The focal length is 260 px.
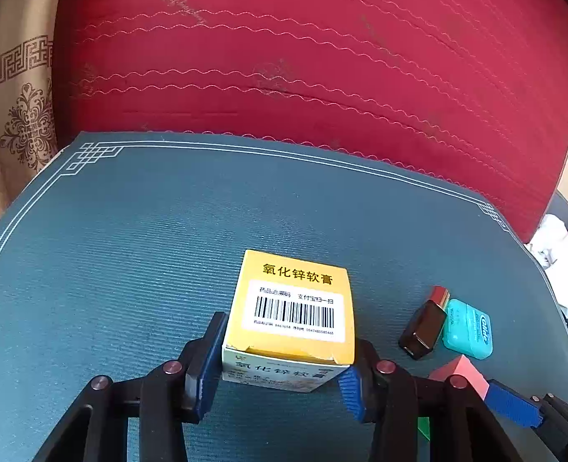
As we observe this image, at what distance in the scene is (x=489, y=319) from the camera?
0.485 feet

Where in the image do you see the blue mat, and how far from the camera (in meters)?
[113, 244], 0.153 meters

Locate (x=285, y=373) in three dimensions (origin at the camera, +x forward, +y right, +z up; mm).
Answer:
(85, 1, -53)

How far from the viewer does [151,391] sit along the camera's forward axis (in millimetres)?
58

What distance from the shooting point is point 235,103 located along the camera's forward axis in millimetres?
347

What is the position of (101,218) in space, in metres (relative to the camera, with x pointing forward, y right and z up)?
(0.168, -0.146, 0.013)

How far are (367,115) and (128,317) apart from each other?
0.431m

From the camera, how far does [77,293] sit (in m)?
0.117

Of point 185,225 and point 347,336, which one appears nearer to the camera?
point 347,336

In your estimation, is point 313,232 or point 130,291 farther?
point 313,232

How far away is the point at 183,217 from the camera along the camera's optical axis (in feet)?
0.616

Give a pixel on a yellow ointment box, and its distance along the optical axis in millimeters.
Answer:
[293,319], 82 millimeters

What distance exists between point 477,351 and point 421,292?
0.226 feet

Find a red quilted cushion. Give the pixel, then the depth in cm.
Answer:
[300, 57], 32.2 cm

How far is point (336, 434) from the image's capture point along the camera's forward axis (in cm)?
9.5

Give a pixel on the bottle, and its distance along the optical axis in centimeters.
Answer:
(424, 328), 13.1 centimeters

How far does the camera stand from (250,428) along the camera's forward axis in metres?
0.091

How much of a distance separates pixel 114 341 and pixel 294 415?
0.333ft

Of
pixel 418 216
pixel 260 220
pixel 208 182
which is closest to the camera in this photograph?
pixel 260 220

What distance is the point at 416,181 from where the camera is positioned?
35.4 centimetres

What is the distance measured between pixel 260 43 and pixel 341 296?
369 mm
